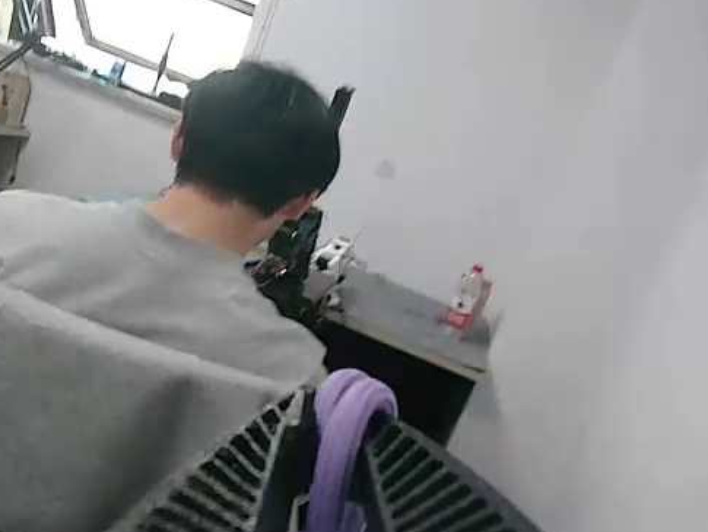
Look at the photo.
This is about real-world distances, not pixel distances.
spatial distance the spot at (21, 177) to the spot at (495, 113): 5 feet
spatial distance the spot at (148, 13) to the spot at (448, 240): 4 feet
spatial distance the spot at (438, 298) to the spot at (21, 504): 5 feet
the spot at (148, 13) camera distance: 7 feet
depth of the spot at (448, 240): 7 feet
